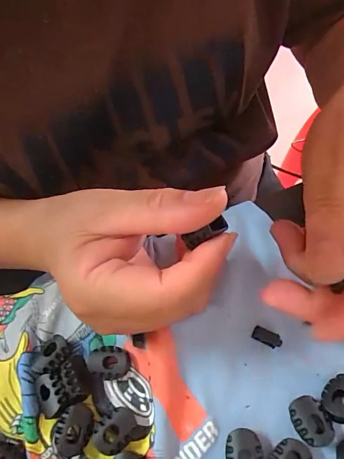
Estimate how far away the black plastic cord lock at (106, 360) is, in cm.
18.6
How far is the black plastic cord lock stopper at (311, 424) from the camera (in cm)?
16.5
